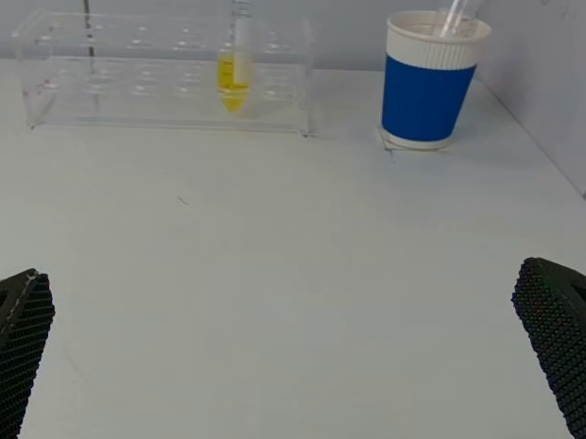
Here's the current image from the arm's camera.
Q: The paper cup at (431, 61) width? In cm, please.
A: Probably around 6 cm.
